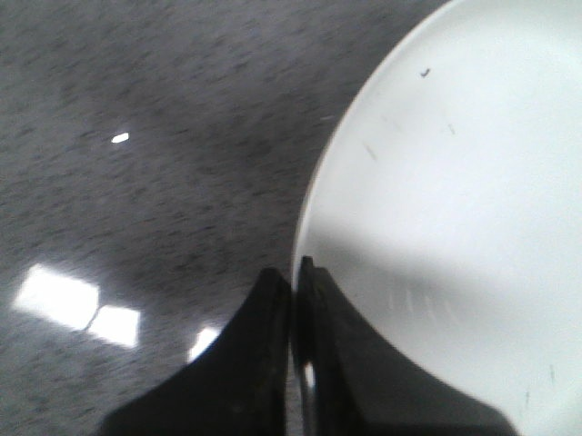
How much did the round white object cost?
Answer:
Can't tell from the photo.
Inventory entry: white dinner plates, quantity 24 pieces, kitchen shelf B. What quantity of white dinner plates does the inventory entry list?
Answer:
The entry lists 24 pieces.
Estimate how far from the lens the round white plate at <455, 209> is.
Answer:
15.6 cm.
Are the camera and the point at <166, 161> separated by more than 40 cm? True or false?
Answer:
False.
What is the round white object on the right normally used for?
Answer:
It looks like a plate, which is normally used for serving or holding food.
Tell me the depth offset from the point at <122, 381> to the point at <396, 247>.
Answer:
-5.1 cm.
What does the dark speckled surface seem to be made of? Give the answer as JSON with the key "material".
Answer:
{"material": "stone, possibly granite"}
